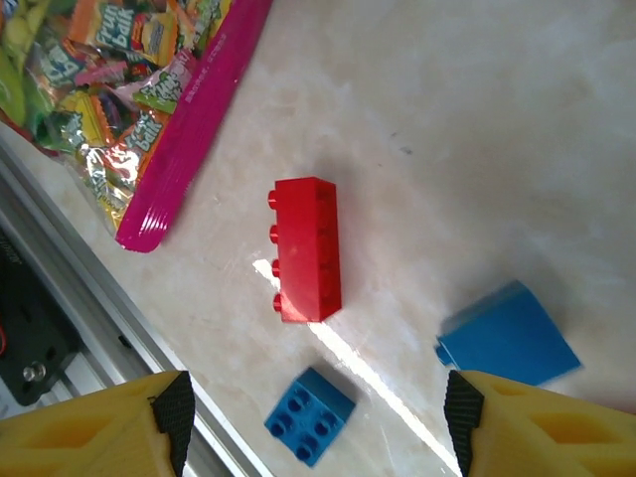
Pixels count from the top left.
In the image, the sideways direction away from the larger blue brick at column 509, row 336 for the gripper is left.
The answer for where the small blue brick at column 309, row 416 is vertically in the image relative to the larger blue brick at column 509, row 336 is down.
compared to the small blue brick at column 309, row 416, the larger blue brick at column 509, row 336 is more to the right in this shot.
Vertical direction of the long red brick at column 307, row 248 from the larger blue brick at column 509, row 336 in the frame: up
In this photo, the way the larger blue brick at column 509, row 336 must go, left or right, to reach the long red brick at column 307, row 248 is left.
